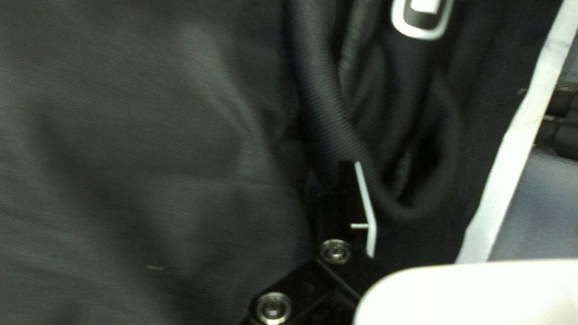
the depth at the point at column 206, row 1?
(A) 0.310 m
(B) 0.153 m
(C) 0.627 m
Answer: B
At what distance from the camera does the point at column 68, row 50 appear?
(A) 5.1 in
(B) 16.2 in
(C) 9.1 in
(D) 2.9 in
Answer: A
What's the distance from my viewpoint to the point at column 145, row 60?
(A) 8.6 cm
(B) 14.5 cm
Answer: B
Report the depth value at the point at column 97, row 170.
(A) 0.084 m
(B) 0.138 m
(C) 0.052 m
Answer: B
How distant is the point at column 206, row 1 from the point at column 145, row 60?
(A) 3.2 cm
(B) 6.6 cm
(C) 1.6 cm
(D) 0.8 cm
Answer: A
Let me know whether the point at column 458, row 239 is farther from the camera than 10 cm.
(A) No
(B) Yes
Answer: B
